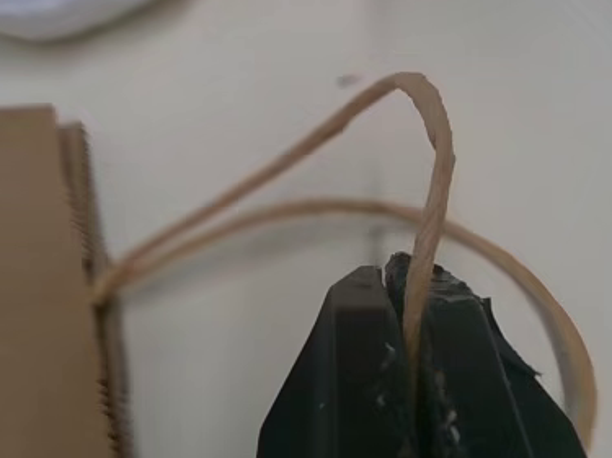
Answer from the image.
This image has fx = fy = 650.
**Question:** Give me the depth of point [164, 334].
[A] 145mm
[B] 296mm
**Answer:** [A]

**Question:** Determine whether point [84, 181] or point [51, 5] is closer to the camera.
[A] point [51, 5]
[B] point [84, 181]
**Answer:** [B]

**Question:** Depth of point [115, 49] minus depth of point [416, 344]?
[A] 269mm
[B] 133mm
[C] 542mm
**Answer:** [B]

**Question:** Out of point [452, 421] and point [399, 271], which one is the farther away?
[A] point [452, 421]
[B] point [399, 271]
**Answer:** [B]

